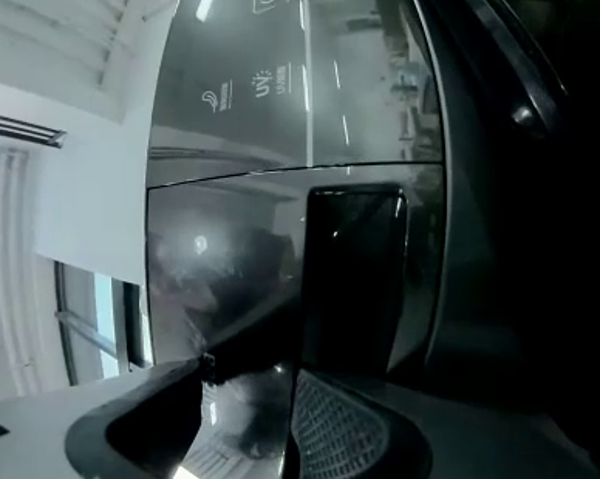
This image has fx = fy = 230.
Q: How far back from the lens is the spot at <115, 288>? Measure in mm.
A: 1619 mm.
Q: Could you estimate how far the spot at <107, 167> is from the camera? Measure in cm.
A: 135.5 cm, roughly.
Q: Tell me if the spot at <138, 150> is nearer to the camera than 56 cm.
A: No.
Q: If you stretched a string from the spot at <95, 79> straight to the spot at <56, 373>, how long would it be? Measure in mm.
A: approx 3978 mm
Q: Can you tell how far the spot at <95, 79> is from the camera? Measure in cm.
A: 122.2 cm or so.
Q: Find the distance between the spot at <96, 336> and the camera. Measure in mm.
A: Looks like 1854 mm.
